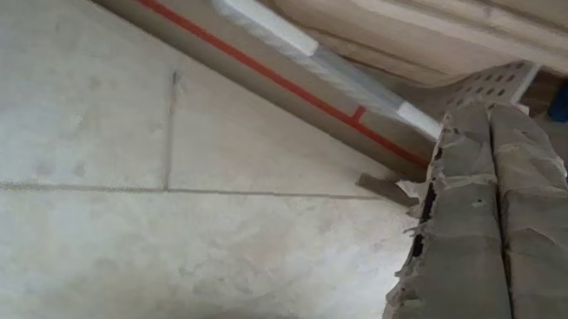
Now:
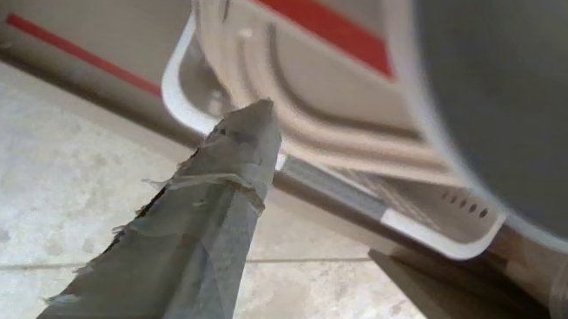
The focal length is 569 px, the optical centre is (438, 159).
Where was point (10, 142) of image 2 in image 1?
[4, 57]
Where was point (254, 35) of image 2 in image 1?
out of view
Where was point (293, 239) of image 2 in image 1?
[282, 173]
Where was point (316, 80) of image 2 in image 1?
out of view
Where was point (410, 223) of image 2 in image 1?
[422, 118]
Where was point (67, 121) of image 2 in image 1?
[63, 41]
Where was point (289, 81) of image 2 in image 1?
out of view
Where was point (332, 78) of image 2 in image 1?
out of view
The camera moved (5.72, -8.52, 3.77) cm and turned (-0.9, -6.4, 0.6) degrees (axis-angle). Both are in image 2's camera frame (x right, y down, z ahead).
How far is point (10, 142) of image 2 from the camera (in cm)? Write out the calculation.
In image 1: (4, 57)
Lens distortion: small
With the camera's turn undone = (4, 57) rotated by (0.9, 6.4, -0.6) degrees = (95, 59)
Disparity in x = 95 - 10 = 85 px
Pixels from centre = 95 - 438 = -343 px
Depth = (focal length * move right - pixels from centre * move ahead) / disparity = (569 * 5.72 - (-343) * 3.77) / 85 = (3254.68 - (-1293.11)) / 85 = 4547.79 / 85 = 53.5 cm
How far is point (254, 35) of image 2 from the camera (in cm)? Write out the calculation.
In image 1: out of view, so can't triangulate
Estimated depth: about 24.1 cm
